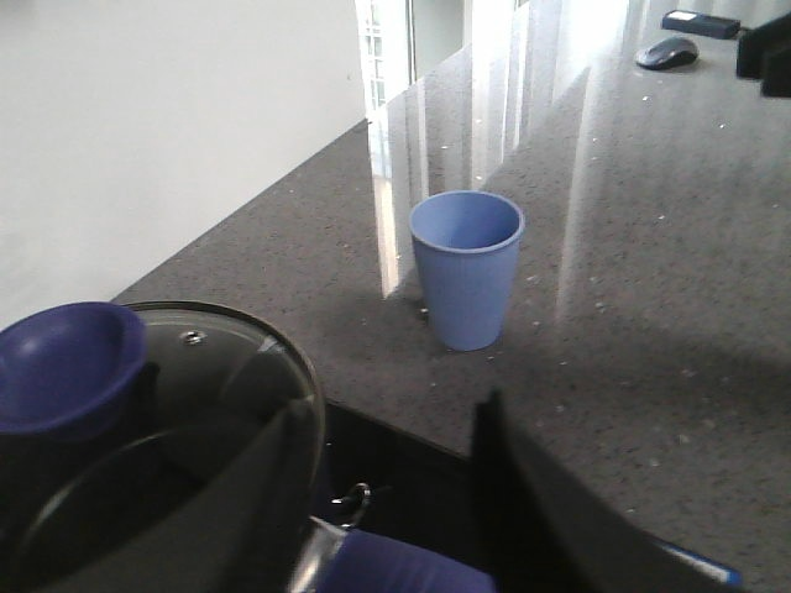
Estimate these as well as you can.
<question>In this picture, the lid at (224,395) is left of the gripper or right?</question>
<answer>left</answer>
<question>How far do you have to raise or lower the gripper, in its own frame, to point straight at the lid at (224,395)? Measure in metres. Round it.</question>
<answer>down by 0.07 metres</answer>
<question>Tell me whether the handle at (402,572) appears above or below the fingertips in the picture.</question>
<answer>below</answer>
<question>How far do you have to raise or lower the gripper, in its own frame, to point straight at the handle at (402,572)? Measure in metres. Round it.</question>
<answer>down by 0.09 metres</answer>
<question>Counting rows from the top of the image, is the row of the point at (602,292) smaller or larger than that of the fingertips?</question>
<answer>smaller</answer>
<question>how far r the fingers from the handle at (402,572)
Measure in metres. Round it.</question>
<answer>0.10 metres</answer>
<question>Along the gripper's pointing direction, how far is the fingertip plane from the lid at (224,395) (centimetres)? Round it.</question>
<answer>13 centimetres</answer>
